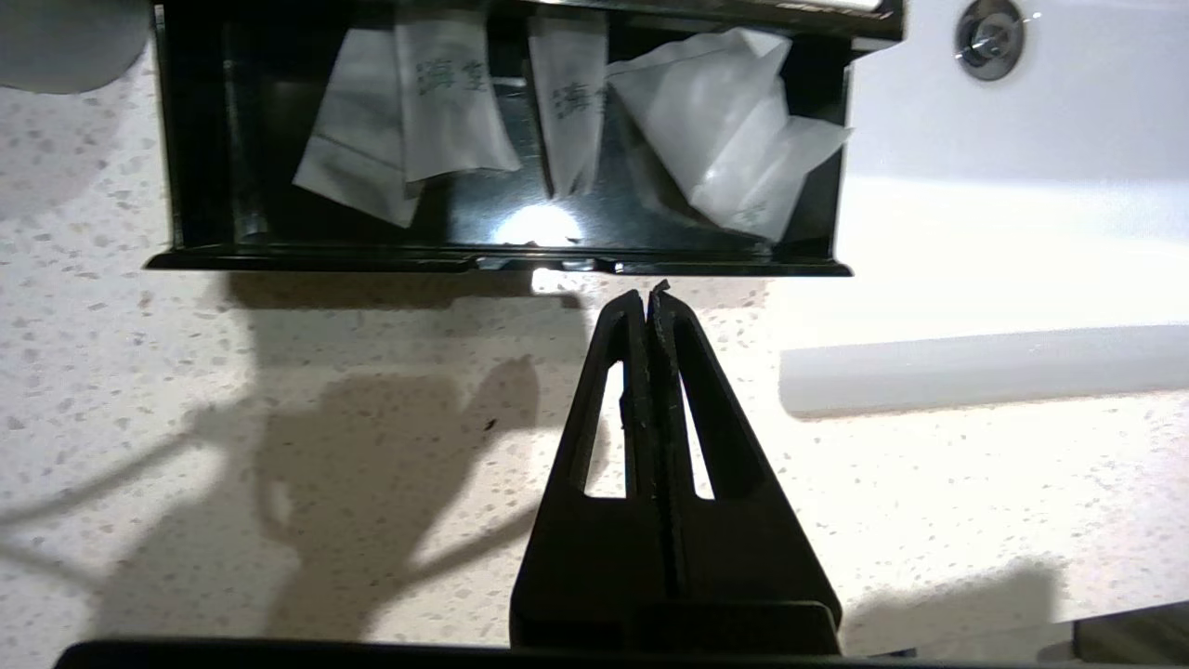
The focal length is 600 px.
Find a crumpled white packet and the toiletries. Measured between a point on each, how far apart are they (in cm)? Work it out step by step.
Crumpled white packet: pixel (739, 141), depth ~ 20.0 cm
Toiletries: pixel (447, 93), depth ~ 18.3 cm
Gap across the image ~ 9.4 cm
Depth gap = 20.0 - 18.3 = 1.7 cm
Straight-line distance = sqrt(gap across the image**2 + depth gap**2) = sqrt(9.4**2 + 1.7**2) = 9.6 cm
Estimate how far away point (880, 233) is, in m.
0.41
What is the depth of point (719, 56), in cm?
19.3
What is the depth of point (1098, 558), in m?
0.32
